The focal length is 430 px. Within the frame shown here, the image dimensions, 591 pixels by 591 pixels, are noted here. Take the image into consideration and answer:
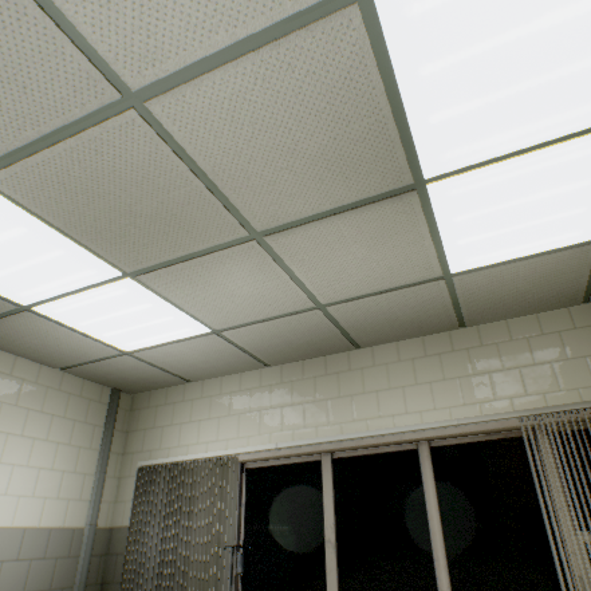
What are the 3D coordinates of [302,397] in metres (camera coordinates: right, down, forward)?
(0.08, 1.03, 4.26)

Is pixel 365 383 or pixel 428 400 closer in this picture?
pixel 428 400

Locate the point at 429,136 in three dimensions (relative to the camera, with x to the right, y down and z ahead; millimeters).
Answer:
(636, -743, 2011)

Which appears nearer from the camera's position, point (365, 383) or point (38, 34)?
point (38, 34)

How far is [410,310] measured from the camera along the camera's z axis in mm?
3498

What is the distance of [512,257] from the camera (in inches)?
113

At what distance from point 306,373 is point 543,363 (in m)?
2.18

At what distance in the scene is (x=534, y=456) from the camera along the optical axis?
327cm

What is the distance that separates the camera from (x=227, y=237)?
2670 mm

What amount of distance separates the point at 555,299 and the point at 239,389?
10.4 ft

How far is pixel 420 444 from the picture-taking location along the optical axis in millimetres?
3671

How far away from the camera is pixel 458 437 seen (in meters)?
3.58

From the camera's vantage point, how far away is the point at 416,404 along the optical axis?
3717 millimetres

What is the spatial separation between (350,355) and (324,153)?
2516 mm

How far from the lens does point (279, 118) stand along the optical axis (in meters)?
1.94

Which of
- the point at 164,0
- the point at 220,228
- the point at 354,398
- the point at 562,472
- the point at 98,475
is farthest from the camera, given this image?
the point at 98,475

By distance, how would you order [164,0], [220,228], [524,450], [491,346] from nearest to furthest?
[164,0] < [220,228] < [524,450] < [491,346]

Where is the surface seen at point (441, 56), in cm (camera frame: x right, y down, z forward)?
(58, -93, 169)

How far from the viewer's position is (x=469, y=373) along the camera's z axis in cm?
363

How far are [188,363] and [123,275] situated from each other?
163 cm

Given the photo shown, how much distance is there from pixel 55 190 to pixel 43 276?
928 mm

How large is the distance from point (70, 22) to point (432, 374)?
340cm

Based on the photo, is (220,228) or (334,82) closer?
(334,82)
